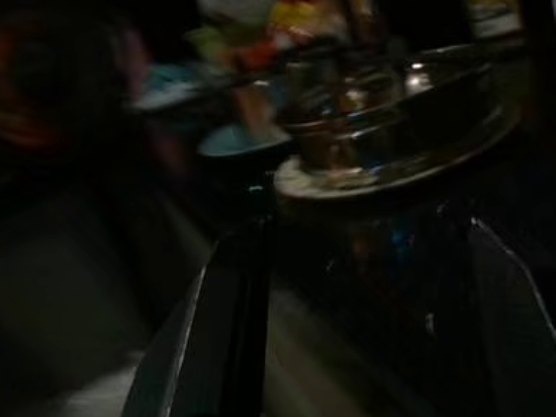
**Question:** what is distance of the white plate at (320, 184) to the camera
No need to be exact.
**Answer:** about 0.43 m

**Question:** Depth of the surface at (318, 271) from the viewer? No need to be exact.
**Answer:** about 0.33 m

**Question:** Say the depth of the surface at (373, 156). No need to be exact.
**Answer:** about 0.41 m

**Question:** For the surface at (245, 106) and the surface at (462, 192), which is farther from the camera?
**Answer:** the surface at (245, 106)

